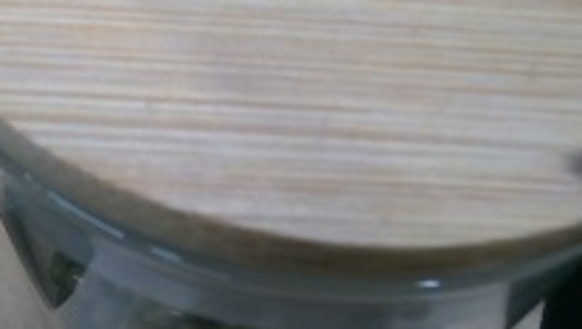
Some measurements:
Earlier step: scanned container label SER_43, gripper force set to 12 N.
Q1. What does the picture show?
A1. A blurry close-up of a round, light striped wooden surface that looks like a lid, with a clear, glass-like rim below it.

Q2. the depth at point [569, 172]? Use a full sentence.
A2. From where the picture was taken, point [569, 172] is about 5.0 cm away.

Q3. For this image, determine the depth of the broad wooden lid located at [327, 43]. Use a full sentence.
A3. The camera is separated from the broad wooden lid located at [327, 43] by 5.6 cm.

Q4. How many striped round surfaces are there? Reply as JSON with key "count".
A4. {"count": 1}

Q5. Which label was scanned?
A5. SER_43

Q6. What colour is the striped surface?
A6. Light brown or beige

